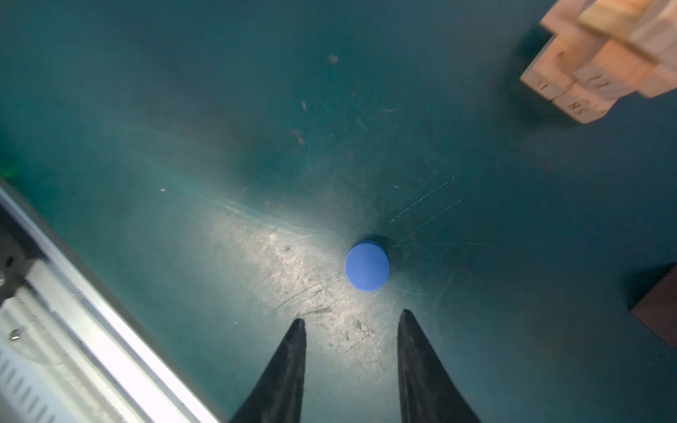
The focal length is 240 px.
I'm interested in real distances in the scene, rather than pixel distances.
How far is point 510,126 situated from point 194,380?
299 mm

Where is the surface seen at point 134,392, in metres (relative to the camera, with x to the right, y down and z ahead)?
(-0.172, 0.155, 0.198)

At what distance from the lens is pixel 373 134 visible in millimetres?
175

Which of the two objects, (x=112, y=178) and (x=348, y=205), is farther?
(x=112, y=178)

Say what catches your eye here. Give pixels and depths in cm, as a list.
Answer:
- mat [293, 263]: 18.1 cm

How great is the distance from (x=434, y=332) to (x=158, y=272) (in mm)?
222

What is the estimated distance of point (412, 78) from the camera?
6.78 inches

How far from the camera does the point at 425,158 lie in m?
0.169

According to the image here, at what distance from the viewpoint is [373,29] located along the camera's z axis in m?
0.177

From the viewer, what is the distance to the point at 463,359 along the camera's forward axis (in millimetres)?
162

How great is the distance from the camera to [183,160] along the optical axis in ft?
0.646

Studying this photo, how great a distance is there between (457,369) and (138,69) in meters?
0.337

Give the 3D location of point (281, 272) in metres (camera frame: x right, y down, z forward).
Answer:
(-0.045, 0.056, 0.182)

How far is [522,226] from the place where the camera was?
0.159 metres

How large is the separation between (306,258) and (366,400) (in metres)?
0.104

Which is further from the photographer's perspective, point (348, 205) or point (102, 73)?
point (102, 73)

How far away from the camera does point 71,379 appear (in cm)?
20.5
